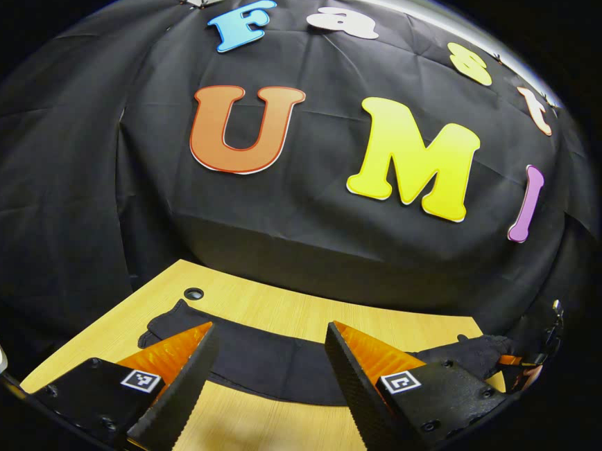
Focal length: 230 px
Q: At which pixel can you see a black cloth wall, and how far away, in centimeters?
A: (322, 221), 54.0 centimeters
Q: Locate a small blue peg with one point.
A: I can't find the small blue peg in this picture.
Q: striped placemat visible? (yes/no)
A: no
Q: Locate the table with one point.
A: (280, 311)
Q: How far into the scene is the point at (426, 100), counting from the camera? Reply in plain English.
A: 42.4 centimeters from the camera.
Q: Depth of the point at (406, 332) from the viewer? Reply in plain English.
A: Depth: 50.0 centimeters.
